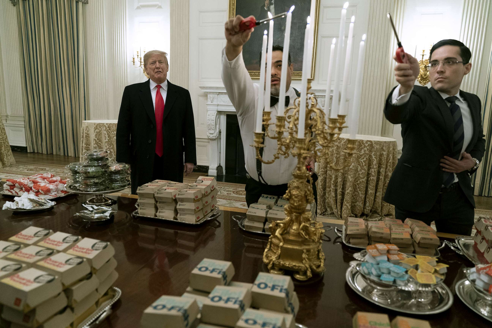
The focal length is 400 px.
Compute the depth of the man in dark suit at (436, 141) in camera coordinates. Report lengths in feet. 5.7 ft
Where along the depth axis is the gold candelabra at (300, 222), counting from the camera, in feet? 3.9 ft
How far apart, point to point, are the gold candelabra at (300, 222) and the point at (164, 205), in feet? 2.1 ft
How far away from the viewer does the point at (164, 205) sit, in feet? 5.2 ft
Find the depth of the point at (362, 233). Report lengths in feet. 4.5 ft
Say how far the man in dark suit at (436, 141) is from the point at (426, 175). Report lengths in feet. 0.5 ft
